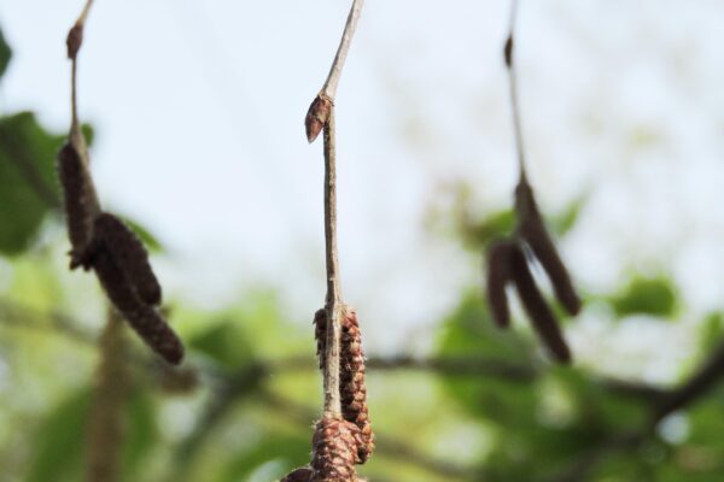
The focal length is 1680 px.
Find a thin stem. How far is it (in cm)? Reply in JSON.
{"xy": [332, 274], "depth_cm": 24.7}
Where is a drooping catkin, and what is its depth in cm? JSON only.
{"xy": [355, 382], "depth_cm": 26.7}
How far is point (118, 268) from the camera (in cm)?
29.8
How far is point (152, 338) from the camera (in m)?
0.292
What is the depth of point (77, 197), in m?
0.302
